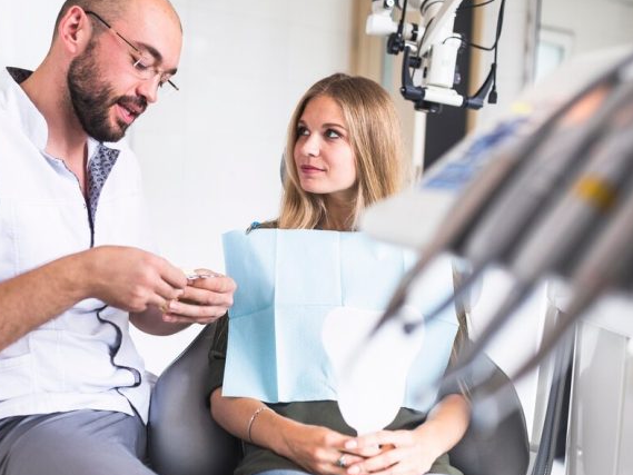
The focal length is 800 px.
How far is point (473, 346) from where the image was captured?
1.35ft

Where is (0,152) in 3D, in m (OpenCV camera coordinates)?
(-0.53, -0.14, 1.34)

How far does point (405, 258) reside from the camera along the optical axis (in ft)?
5.08

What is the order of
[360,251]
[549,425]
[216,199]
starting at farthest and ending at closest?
[216,199]
[360,251]
[549,425]

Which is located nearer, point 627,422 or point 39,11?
point 627,422

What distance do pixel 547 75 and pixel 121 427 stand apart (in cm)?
108

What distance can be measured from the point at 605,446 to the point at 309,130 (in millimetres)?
921

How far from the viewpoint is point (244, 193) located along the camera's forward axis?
13.3 ft

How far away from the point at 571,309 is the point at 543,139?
0.08m

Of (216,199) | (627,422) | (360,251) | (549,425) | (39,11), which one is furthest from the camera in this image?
(216,199)

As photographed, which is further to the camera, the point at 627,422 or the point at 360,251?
the point at 360,251

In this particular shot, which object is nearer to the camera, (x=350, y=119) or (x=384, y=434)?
(x=384, y=434)

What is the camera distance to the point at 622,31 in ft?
9.85

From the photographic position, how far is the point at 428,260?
393mm

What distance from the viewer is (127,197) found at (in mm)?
1574

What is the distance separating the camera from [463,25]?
4525 mm

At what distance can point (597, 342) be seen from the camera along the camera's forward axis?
114 centimetres

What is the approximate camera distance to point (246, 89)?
4.01 meters

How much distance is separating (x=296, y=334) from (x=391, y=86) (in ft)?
9.28

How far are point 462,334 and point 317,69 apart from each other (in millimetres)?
2907

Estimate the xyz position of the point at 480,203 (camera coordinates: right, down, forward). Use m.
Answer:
(0.08, -0.02, 0.38)

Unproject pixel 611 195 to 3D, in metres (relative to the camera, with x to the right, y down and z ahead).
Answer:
(0.13, -0.02, 0.35)

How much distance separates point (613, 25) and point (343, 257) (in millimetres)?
2002
